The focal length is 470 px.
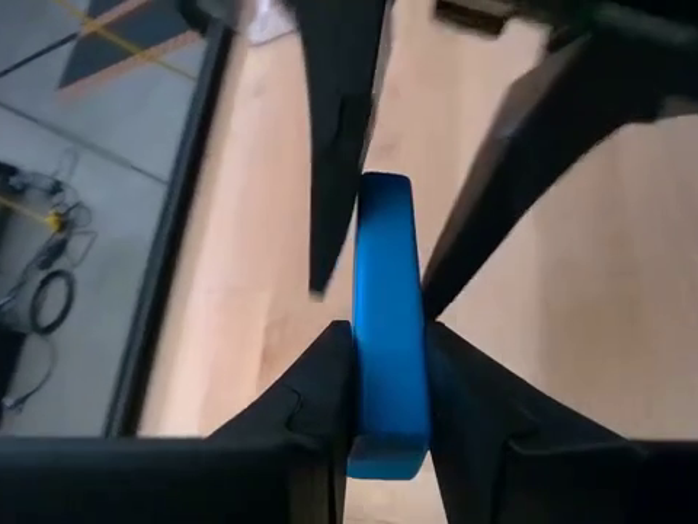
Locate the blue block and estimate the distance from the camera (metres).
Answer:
(387, 313), 0.096 metres

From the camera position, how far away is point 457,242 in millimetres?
108

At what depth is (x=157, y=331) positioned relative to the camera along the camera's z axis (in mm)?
392

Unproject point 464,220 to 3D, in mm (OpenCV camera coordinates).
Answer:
(26, -9, 107)

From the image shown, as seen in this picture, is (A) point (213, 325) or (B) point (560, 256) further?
(A) point (213, 325)

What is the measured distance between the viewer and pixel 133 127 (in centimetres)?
231.8

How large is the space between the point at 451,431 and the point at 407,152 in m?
0.279

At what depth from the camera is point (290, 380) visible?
7.5 centimetres

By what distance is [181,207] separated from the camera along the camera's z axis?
42.9 cm

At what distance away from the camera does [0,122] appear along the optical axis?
125.85 inches

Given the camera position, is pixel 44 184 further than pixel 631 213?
Yes

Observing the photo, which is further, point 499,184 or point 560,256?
point 560,256

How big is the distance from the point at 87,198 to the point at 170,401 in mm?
2265

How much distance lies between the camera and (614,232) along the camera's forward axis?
0.250m

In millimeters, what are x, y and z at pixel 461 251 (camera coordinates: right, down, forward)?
(26, -2, 109)

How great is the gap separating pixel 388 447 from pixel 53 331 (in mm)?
2325

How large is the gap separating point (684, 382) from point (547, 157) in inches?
6.89

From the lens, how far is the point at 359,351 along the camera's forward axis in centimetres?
9.0
